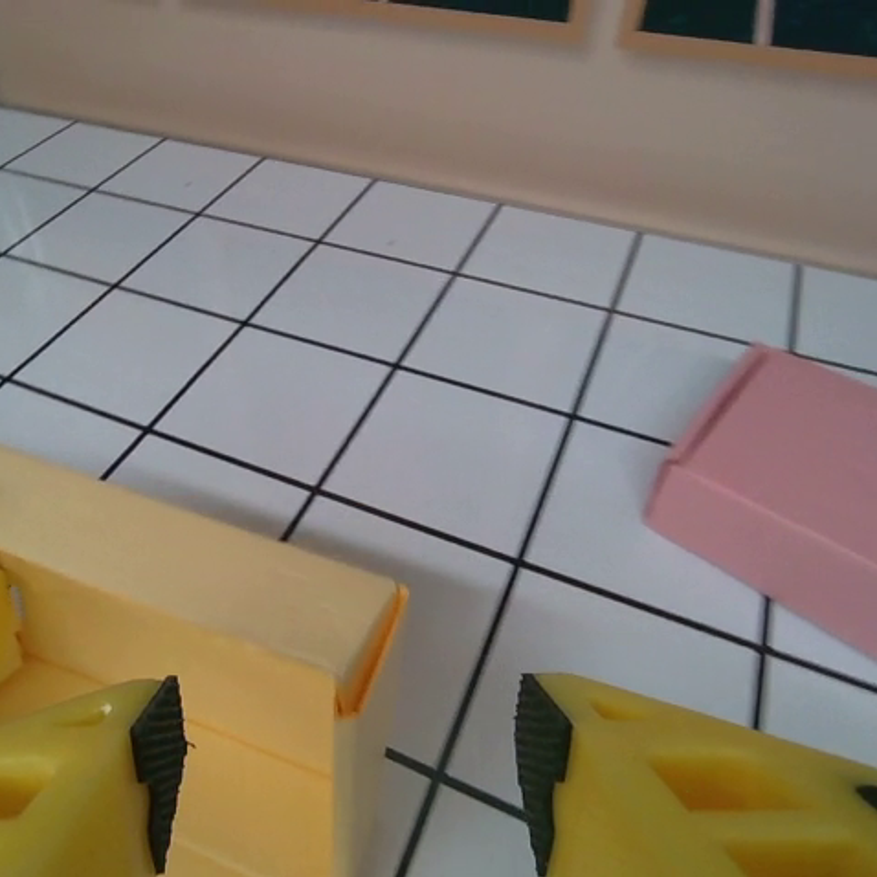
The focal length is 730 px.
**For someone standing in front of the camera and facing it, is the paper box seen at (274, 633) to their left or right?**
right

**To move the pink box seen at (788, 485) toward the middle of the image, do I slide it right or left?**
left

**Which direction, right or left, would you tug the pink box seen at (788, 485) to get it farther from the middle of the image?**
right

